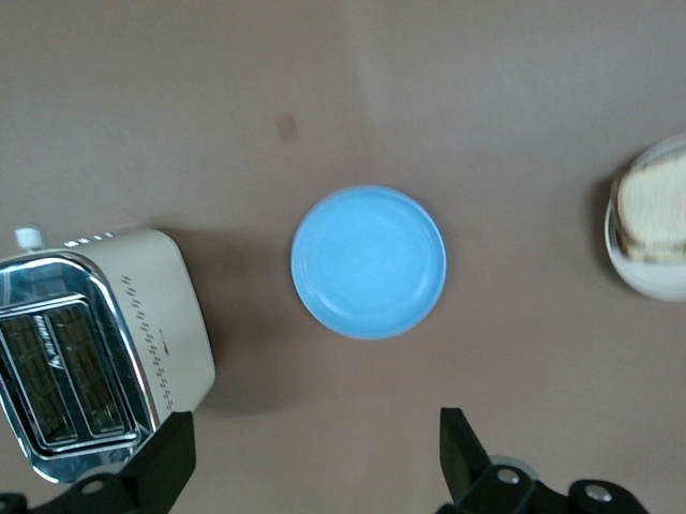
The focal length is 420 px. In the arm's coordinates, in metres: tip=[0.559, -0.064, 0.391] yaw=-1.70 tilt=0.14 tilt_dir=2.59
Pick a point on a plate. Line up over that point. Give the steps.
Plate: pixel (368, 254)
Going straight down, the gripper lands at: (355, 244)
Error right in the image ~ 0.016 m
Error up in the image ~ -0.013 m
Image right, in the arm's axes = (cos(yaw), sin(yaw)) = (cos(-1.70), sin(-1.70)) = (-0.129, -0.992)
Image up, in the arm's axes = (-sin(yaw), cos(yaw)) = (0.992, -0.129)
Move = error right * image right + error up * image up = 0.016 * (-0.129, -0.992) + (-0.013) * (0.992, -0.129) = (-0.015, -0.014) m
New position = tip + move = (0.559, -0.064) + (-0.015, -0.014) = (0.544, -0.078) m
Length of the move = sqrt((-0.015)**2 + (-0.014)**2) = 0.021 m
Lined up to begin with (within 0.02 m)? 0.021 >= 0.02, so no
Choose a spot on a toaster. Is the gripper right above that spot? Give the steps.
Toaster: pixel (105, 353)
Going straight down, the gripper lands at: (355, 244)
Error right in the image ~ -0.241 m
Error up in the image ~ -0.077 m
Image right, in the arm's axes = (cos(yaw), sin(yaw)) = (cos(-1.70), sin(-1.70)) = (-0.129, -0.992)
Image up, in the arm's axes = (-sin(yaw), cos(yaw)) = (0.992, -0.129)
Move = error right * image right + error up * image up = -0.241 * (-0.129, -0.992) + (-0.077) * (0.992, -0.129) = (-0.045, 0.249) m
New position = tip + move = (0.559, -0.064) + (-0.045, 0.249) = (0.514, 0.185) m
Length of the move = sqrt((-0.045)**2 + 0.249**2) = 0.253 m
Lined up (within 0.02 m)? 0.253 >= 0.02, so no
